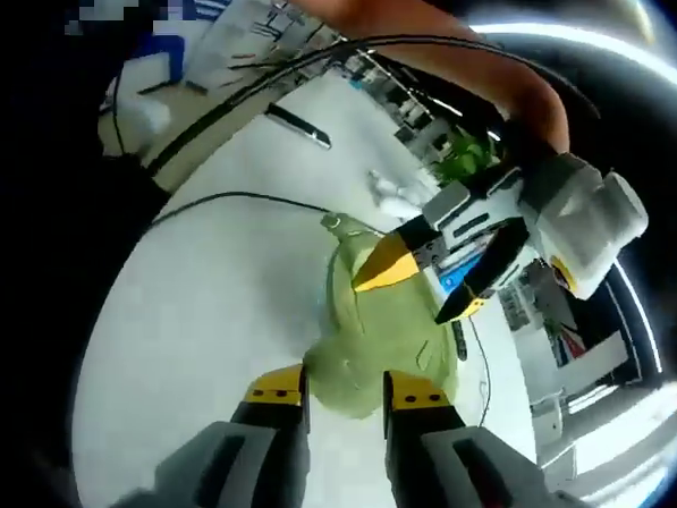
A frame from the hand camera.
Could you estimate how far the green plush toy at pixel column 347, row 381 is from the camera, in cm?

Roughly 11.9 centimetres from the viewpoint.

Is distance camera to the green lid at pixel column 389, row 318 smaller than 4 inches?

nope

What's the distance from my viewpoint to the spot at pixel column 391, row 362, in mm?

Maybe 151 millimetres.

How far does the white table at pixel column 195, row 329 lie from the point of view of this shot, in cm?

It's about 14.1 centimetres away.

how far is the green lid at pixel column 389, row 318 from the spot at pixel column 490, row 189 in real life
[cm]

About 11.7 centimetres.

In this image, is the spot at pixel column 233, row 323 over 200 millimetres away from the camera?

nope

